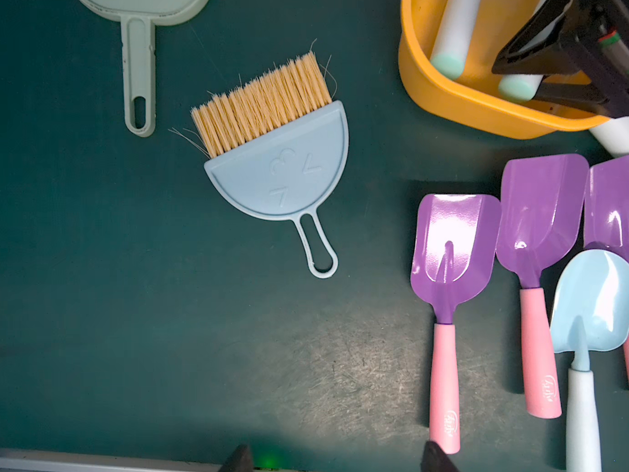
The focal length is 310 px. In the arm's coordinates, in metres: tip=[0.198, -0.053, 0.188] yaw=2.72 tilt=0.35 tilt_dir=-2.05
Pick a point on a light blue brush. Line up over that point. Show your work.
Light blue brush: pixel (284, 172)
Where the gripper would land: (333, 304)
Error right in the image ≈ -0.040 m
Error up in the image ≈ 0.106 m
Image right, in the arm's axes = (cos(yaw), sin(yaw)) = (cos(2.72), sin(2.72)) = (-0.912, 0.409)
Image up, in the arm's axes = (-sin(yaw), cos(yaw)) = (-0.409, -0.912)
Move = error right * image right + error up * image up = -0.040 * (-0.912, 0.409) + 0.106 * (-0.409, -0.912) = (-0.007, -0.113) m
Target = tip + move = (0.198, -0.053) + (-0.007, -0.113) = (0.191, -0.166) m
Length of the move = sqrt((-0.007)^2 + (-0.113)^2) = 0.113 m
Lined up to begin with (within 0.02 m)? 0.113 >= 0.02, so no
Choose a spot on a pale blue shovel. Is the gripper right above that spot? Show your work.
Pale blue shovel: pixel (591, 301)
Where the gripper would land: (333, 304)
Error right in the image ≈ 0.222 m
Error up in the image ≈ 0.003 m
Image right, in the arm's axes = (cos(yaw), sin(yaw)) = (cos(2.72), sin(2.72)) = (-0.912, 0.409)
Image up, in the arm's axes = (-sin(yaw), cos(yaw)) = (-0.409, -0.912)
Move = error right * image right + error up * image up = 0.222 * (-0.912, 0.409) + 0.003 * (-0.409, -0.912) = (-0.204, 0.088) m
Target = tip + move = (0.198, -0.053) + (-0.204, 0.088) = (-0.006, 0.035) m
Length of the move = sqrt((-0.204)^2 + 0.088^2) = 0.222 m
Lined up (within 0.02 m)? 0.222 >= 0.02, so no
